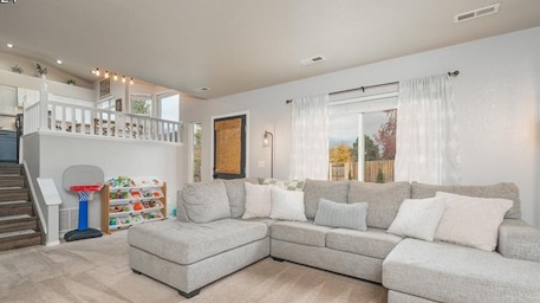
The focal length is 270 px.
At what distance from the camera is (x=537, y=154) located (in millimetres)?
3044

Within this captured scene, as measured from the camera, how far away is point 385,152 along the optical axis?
12.9 feet

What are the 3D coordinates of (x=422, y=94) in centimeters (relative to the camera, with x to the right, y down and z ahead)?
(188, -69, 362)

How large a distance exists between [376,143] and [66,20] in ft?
12.9

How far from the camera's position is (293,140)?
457 centimetres

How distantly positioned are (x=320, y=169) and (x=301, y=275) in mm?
1879

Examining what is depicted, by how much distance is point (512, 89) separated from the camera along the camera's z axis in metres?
3.19

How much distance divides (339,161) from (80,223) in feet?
14.1

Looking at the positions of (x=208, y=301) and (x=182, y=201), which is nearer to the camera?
(x=208, y=301)

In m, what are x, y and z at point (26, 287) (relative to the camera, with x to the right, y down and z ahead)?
(-2.27, 1.26, 2.26)

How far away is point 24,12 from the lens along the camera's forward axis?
8.00ft

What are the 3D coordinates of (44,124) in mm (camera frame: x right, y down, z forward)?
(-3692, -424, 4197)

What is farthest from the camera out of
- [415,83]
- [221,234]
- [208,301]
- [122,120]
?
[122,120]

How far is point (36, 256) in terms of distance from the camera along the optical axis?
3109 mm

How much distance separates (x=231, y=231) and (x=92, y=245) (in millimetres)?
2403

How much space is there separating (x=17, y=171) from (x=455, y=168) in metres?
6.88

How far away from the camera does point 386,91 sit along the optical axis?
12.8 ft

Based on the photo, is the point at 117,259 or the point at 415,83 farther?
the point at 415,83

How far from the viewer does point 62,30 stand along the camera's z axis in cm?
278

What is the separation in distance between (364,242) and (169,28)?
2927mm

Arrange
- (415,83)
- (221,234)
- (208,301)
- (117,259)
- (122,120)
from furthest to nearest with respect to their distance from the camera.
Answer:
(122,120) → (415,83) → (117,259) → (221,234) → (208,301)

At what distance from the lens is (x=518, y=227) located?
90.6 inches

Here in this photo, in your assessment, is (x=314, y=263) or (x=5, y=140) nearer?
(x=314, y=263)
